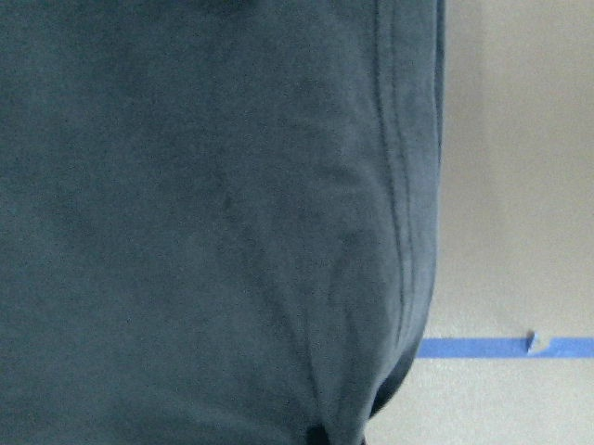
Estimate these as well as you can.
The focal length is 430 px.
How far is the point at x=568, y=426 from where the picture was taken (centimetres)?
19.7 centimetres
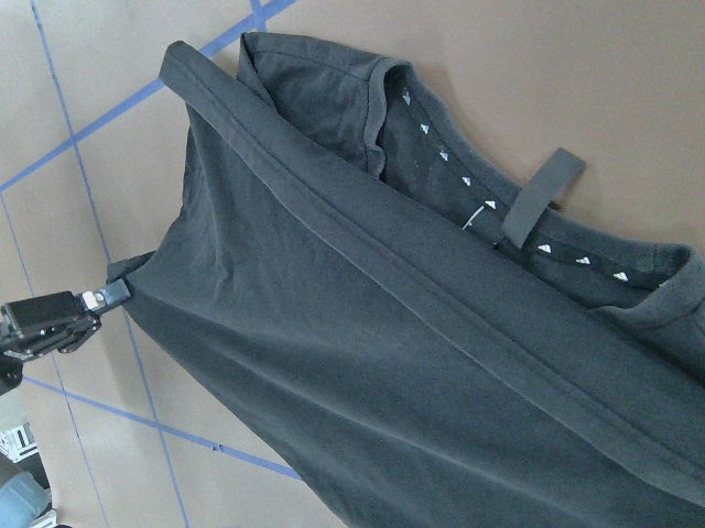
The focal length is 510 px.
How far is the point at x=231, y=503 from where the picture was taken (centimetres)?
60.6 centimetres
